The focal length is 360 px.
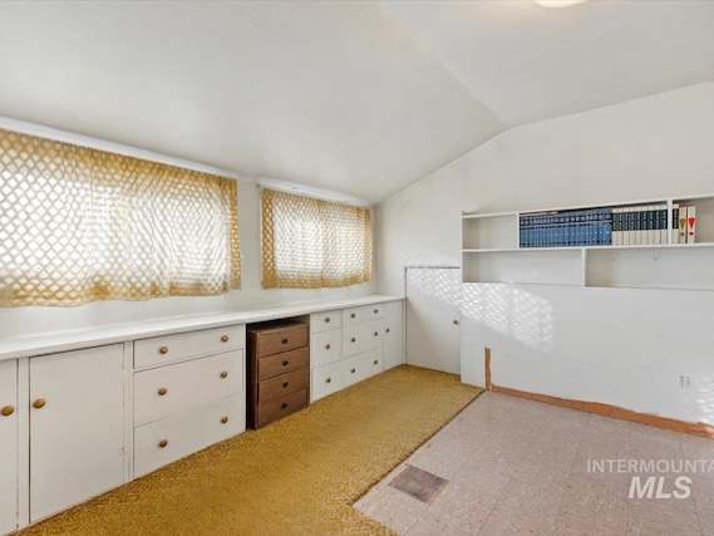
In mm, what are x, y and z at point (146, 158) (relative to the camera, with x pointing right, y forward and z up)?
(-1394, 2311, 721)

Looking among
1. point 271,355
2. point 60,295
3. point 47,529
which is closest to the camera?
point 47,529

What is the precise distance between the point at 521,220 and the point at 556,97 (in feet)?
3.26

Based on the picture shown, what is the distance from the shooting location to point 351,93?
7.67 ft

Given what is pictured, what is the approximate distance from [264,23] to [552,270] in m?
2.95

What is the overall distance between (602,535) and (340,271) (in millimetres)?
2881

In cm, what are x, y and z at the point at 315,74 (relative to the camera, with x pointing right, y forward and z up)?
(-25, 210, 113)

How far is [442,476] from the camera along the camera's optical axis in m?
2.00

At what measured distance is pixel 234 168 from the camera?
9.28ft

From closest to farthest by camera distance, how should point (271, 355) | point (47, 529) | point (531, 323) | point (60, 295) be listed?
point (47, 529) → point (60, 295) → point (271, 355) → point (531, 323)

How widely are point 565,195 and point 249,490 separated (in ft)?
10.8

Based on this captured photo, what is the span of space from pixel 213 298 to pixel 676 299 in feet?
11.0

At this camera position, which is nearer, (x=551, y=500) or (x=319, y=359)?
(x=551, y=500)

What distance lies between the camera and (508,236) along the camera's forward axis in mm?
3514

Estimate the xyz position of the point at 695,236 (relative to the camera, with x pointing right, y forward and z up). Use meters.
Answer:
(2.46, 2.75, 0.23)

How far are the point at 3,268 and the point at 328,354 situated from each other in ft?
7.26

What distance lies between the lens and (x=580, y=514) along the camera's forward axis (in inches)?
68.0

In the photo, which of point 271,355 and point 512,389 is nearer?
point 271,355

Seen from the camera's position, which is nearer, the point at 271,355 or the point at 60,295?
the point at 60,295

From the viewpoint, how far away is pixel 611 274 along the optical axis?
10.1 ft

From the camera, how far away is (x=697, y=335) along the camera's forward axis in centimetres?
258

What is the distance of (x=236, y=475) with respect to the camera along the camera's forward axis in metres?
1.96

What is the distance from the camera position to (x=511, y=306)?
128 inches
